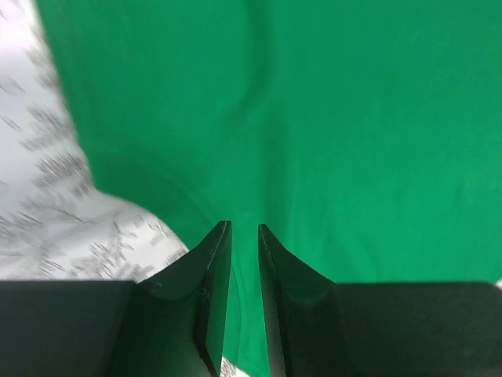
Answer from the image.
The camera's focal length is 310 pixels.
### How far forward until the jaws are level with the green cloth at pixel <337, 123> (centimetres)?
About 8.7 centimetres.

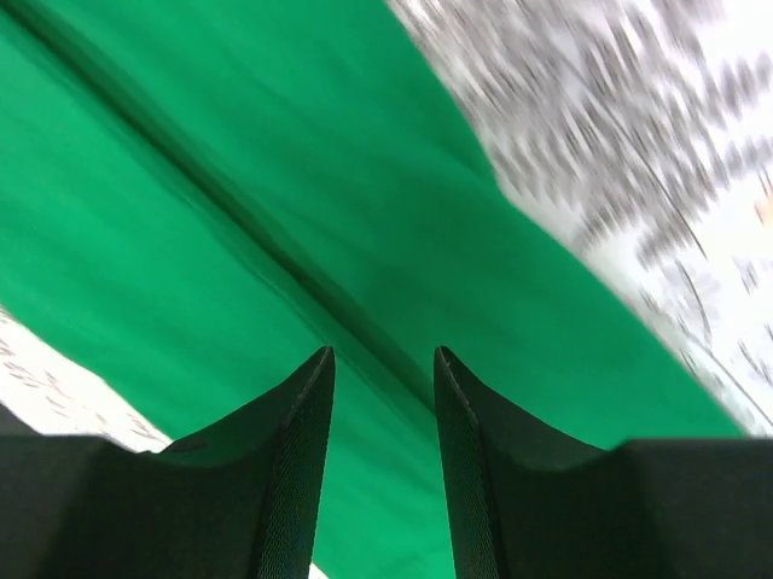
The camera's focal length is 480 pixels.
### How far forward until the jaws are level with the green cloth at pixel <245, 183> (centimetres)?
About 4.8 centimetres.

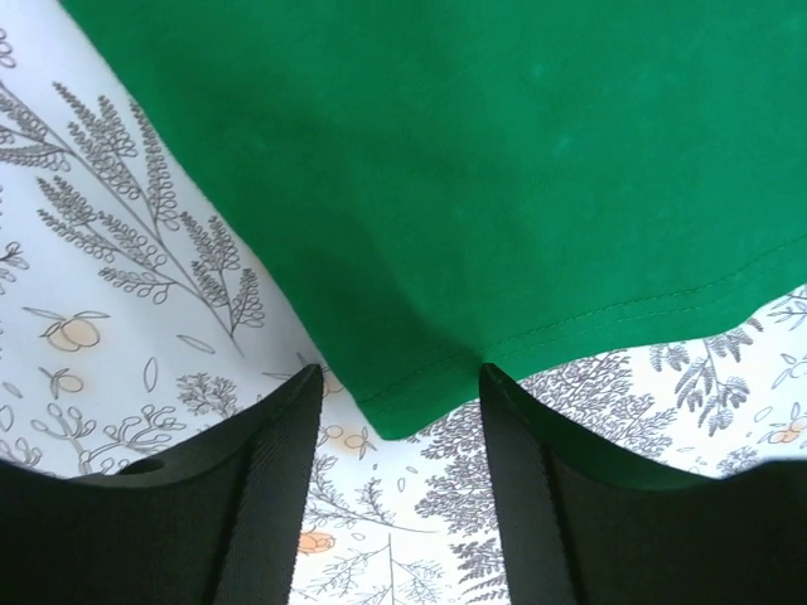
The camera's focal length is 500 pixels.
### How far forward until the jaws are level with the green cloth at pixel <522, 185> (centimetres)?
About 1.8 centimetres.

